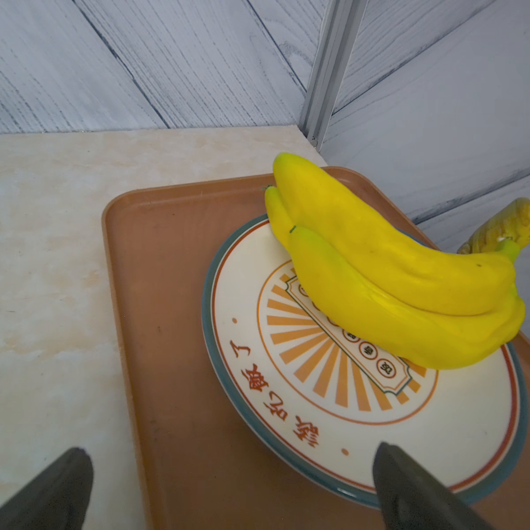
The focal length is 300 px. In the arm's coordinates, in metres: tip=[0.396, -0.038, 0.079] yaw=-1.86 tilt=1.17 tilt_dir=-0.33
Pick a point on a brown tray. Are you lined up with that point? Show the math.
Brown tray: pixel (215, 481)
Going straight down, the gripper lands at: (223, 479)
Gap right in the picture ~ -0.004 m
Gap up in the picture ~ -0.001 m
Picture right, in the arm's axes = (cos(yaw), sin(yaw)) = (cos(-1.86), sin(-1.86)) = (-0.285, -0.958)
Picture up, in the arm's axes = (-sin(yaw), cos(yaw)) = (0.958, -0.285)
Move = gap right * picture right + gap up * picture up = -0.004 * (-0.285, -0.958) + (-0.001) * (0.958, -0.285) = (0.000, 0.004) m
Target = tip + move = (0.396, -0.038) + (0.000, 0.004) = (0.396, -0.034) m
Distance to move = sqrt(0.000**2 + 0.004**2) = 0.004 m
Lined up (within 0.02 m)? 0.004 < 0.02, so yes
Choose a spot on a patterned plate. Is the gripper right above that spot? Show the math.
Patterned plate: pixel (324, 394)
Going straight down, the gripper lands at: (223, 479)
Gap right in the picture ~ 0.055 m
Gap up in the picture ~ 0.037 m
Picture right, in the arm's axes = (cos(yaw), sin(yaw)) = (cos(-1.86), sin(-1.86)) = (-0.285, -0.958)
Picture up, in the arm's axes = (-sin(yaw), cos(yaw)) = (0.958, -0.285)
Move = gap right * picture right + gap up * picture up = 0.055 * (-0.285, -0.958) + 0.037 * (0.958, -0.285) = (0.020, -0.063) m
Target = tip + move = (0.396, -0.038) + (0.020, -0.063) = (0.416, -0.101) m
Distance to move = sqrt(0.020**2 + (-0.063)**2) = 0.066 m
Lined up (within 0.02 m)? 0.066 >= 0.02, so no
